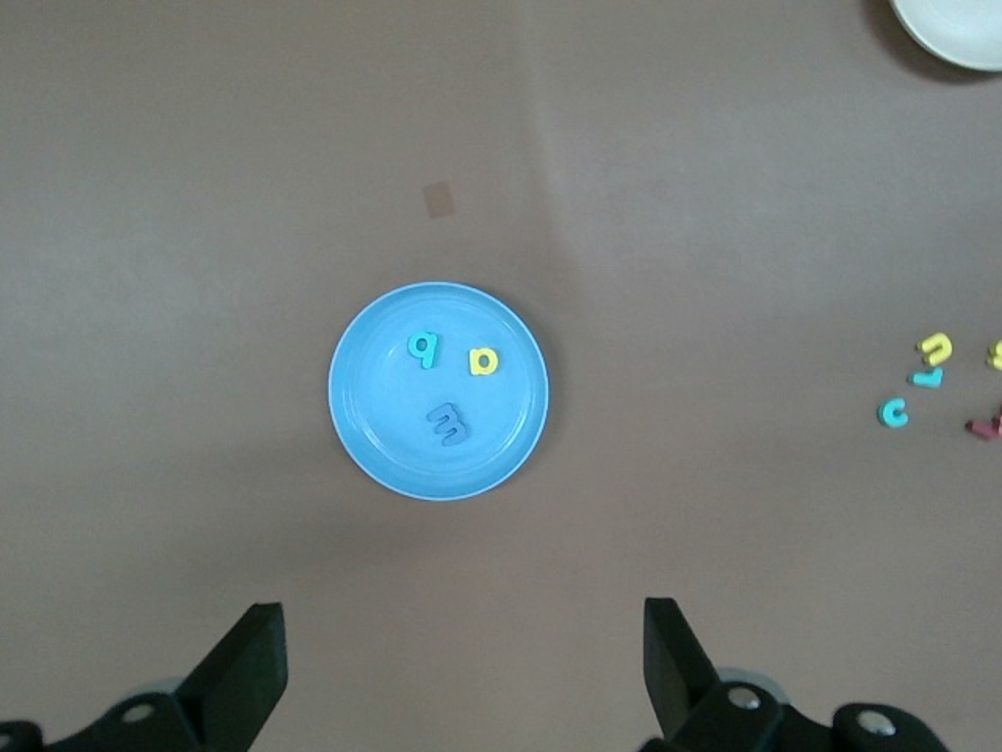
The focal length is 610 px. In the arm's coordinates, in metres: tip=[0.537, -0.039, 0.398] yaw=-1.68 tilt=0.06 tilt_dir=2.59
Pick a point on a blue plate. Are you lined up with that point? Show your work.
Blue plate: at (356, 392)
Spot straight below the gripper: (505, 388)
Error right in the image ≈ -0.138 m
Error up in the image ≈ 0.000 m
Image right, in the arm's axes = (cos(yaw), sin(yaw)) = (cos(-1.68), sin(-1.68)) = (-0.109, -0.994)
Image up, in the arm's axes = (-sin(yaw), cos(yaw)) = (0.994, -0.109)
Move = error right · image right + error up · image up = -0.138 · (-0.109, -0.994) + 0.000 · (0.994, -0.109) = (0.015, 0.137) m
Target = tip + move = (0.537, -0.039) + (0.015, 0.137) = (0.552, 0.098) m
Length of the move = √(0.015² + 0.137²) = 0.138 m
Lined up (within 0.02 m)? 0.138 ≥ 0.02, so no
